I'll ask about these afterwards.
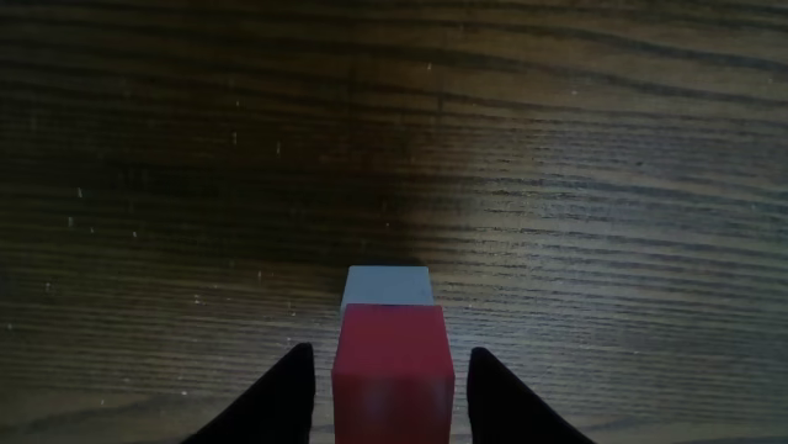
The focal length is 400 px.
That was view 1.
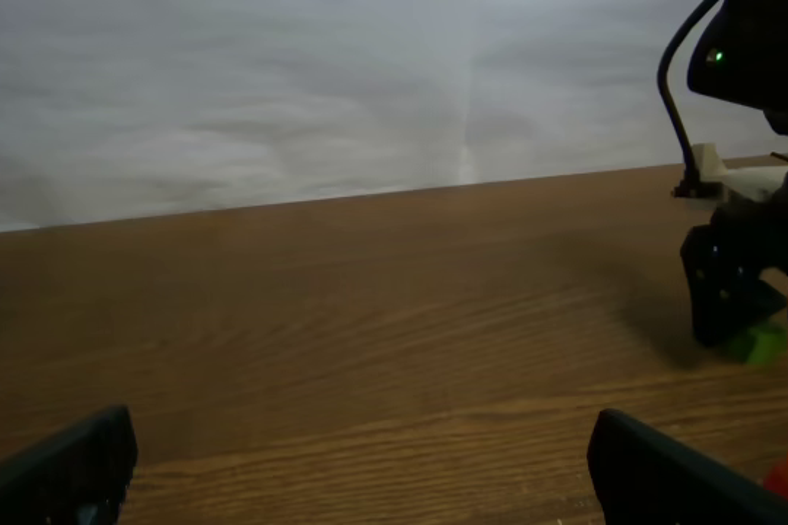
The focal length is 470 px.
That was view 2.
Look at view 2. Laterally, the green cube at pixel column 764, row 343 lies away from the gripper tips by 28.2 cm to the right.
